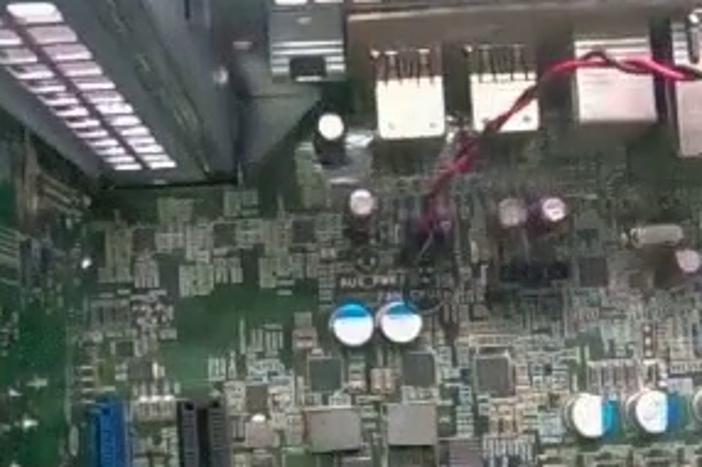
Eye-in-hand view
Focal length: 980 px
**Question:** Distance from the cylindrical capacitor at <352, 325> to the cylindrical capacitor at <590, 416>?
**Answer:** 49 mm

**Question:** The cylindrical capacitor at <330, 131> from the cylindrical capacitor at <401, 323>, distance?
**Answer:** 39 mm

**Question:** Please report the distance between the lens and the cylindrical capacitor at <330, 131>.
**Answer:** 186 mm

